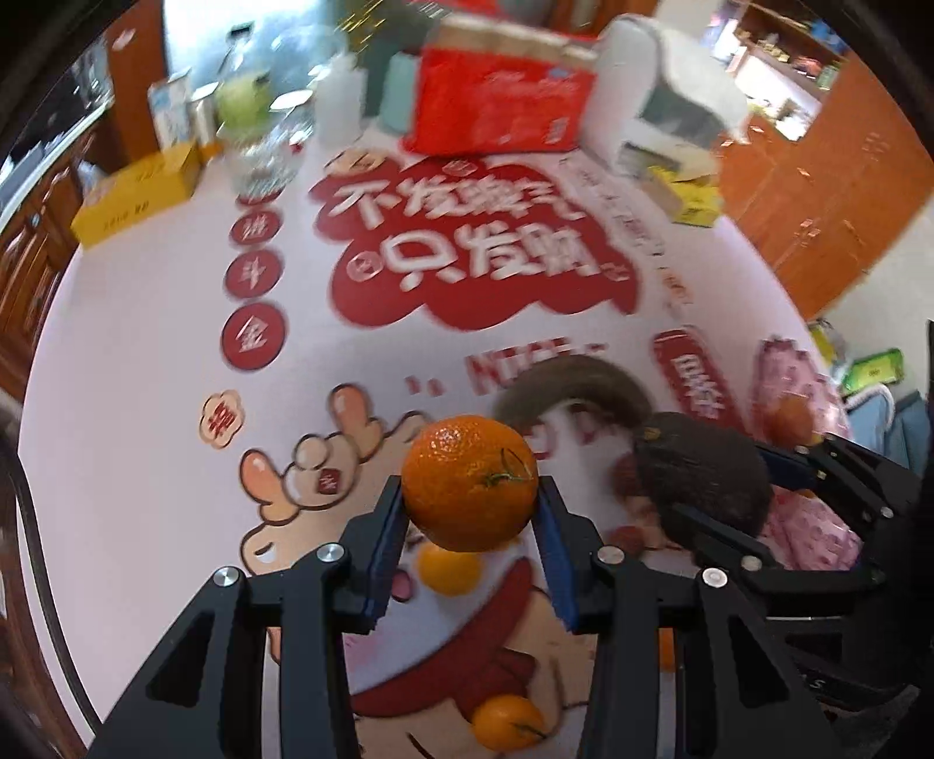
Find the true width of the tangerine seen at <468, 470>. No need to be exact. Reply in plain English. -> That'd be about 4 cm.
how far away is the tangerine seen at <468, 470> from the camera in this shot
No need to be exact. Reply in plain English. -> The tangerine seen at <468, 470> sits about 10 cm away.
